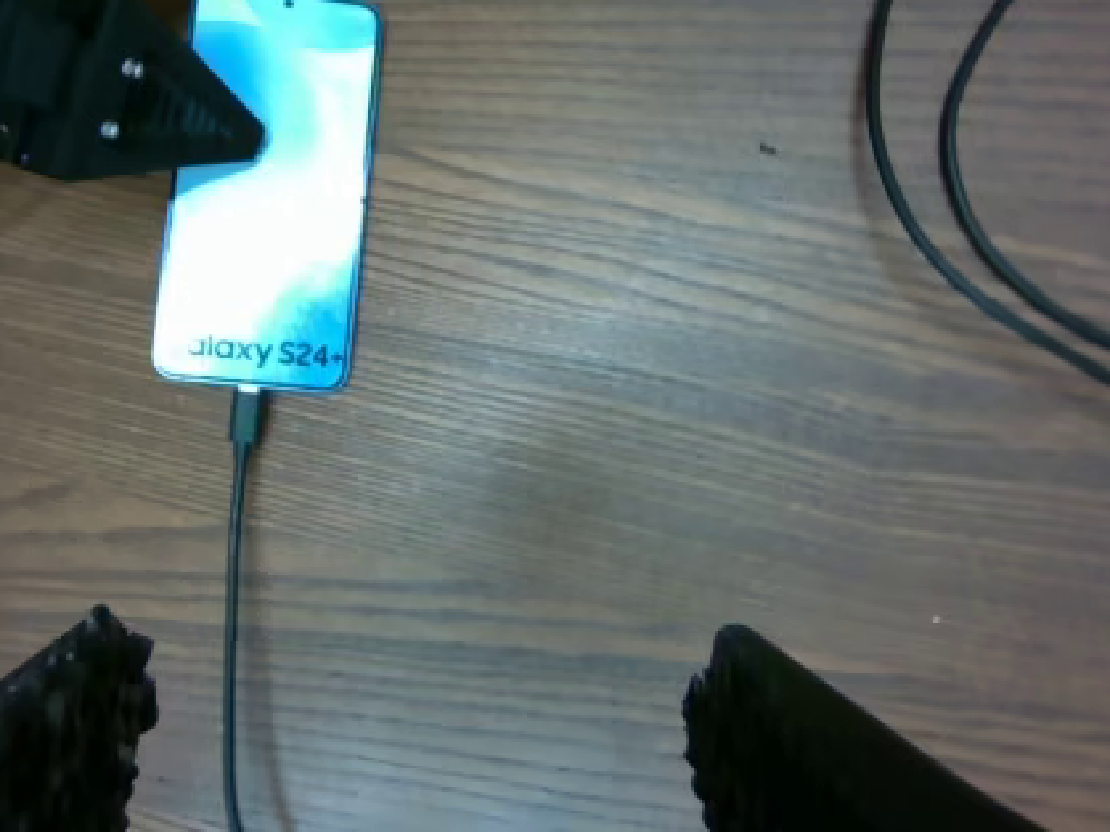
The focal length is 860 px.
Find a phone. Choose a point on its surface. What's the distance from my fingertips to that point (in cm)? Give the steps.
Where the fingertips would meet: pixel (432, 667), depth ≈ 9.5 cm
Phone: pixel (263, 247), depth ≈ 34.8 cm
Forward = object depth - fingertip depth = 34.8 - 9.5 = 25.3 cm
Right of the fingertips ≈ -6.9 cm
Down from the fingertips ≈ -7.7 cm
Distance = √(forward² + right² + down²) = √(25.3² + (-6.9)² + (-7.7)²) = 27.3 cm
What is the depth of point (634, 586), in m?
0.326
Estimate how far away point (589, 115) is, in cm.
33.9
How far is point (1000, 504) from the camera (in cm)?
30.8
